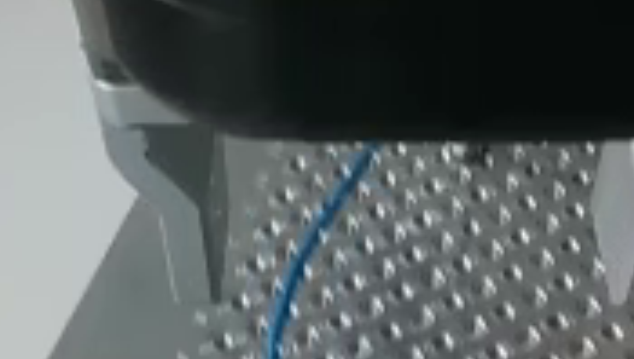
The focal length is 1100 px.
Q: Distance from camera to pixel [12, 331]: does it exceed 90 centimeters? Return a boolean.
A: true
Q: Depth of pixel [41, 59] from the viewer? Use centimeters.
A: 167.3
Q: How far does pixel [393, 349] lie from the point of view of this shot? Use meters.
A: 0.402
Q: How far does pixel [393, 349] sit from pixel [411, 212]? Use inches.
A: 3.0
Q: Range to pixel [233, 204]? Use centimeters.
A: 46.4
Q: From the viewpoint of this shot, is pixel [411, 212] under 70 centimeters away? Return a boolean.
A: true
